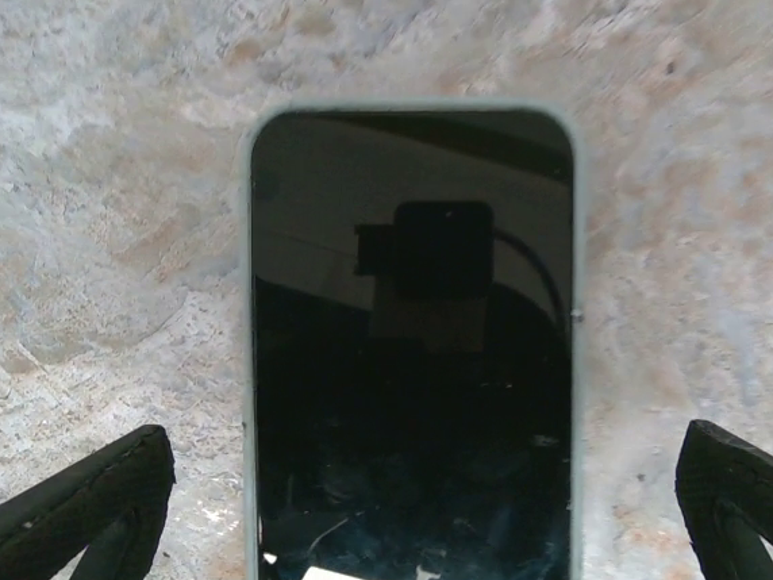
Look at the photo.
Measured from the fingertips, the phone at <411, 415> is 29 millimeters away.
